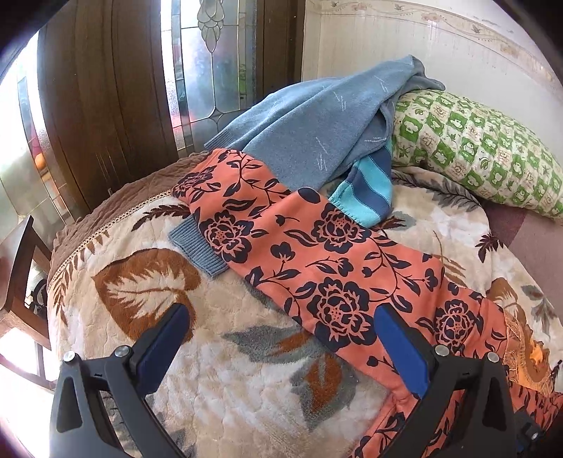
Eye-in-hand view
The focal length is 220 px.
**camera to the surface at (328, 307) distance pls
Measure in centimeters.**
Somewhere near 19.7 centimeters.

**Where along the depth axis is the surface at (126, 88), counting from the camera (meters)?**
Depth: 0.396 meters.

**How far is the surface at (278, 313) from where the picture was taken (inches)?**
Roughly 7.7 inches.

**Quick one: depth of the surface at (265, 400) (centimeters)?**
That's 13.1 centimeters.

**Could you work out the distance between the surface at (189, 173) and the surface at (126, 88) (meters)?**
My estimate is 0.480 meters.

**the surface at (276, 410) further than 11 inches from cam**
No.

